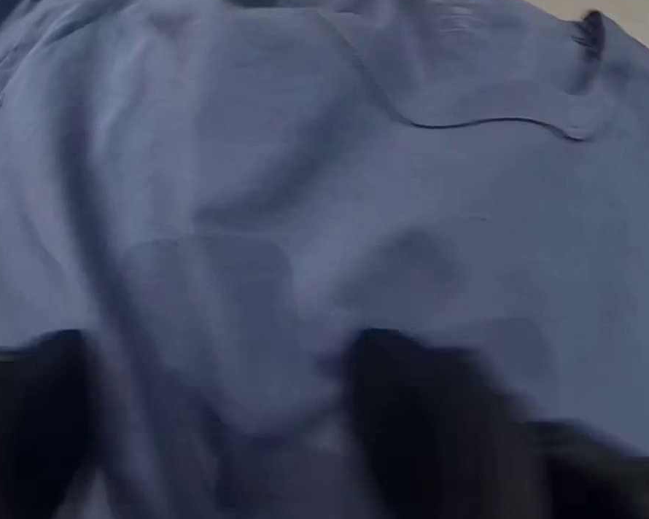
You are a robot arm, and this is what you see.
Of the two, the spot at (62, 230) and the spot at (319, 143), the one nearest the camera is the spot at (62, 230).
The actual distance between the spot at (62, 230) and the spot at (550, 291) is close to eight inches.
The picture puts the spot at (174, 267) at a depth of six inches.
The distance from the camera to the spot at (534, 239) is seven inches.
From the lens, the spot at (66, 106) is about six inches away.
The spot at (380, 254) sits six inches from the camera.
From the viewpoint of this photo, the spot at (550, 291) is six inches away.
